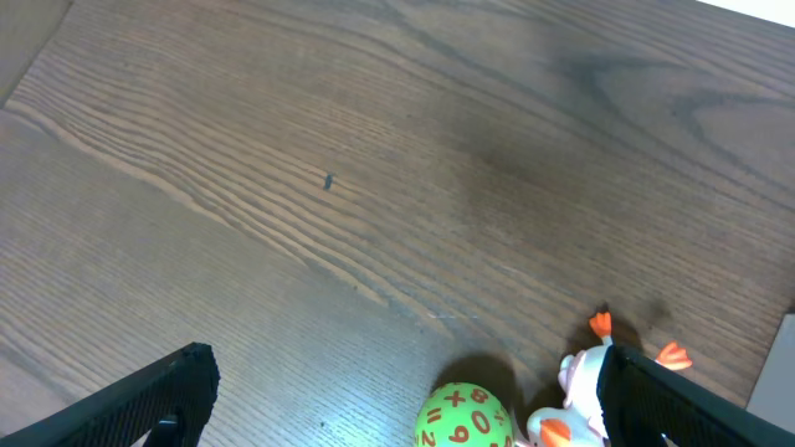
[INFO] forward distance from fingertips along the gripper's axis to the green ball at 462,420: 4.0 in
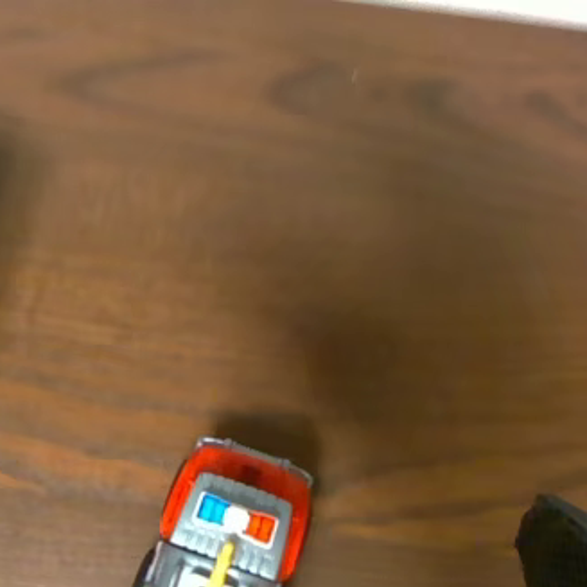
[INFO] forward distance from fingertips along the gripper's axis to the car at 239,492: 3.9 in
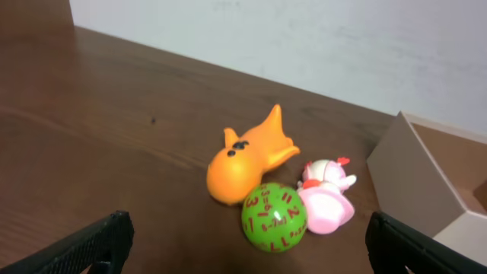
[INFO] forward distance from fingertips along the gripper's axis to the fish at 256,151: 6.6 in
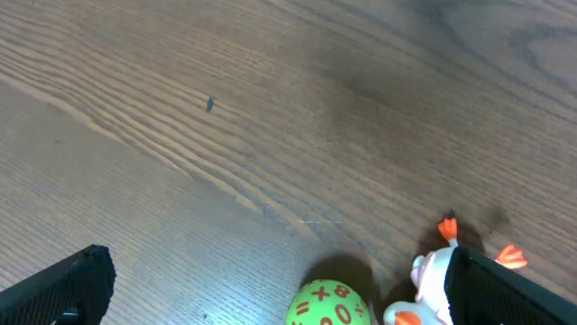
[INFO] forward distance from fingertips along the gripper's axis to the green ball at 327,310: 4.0 in
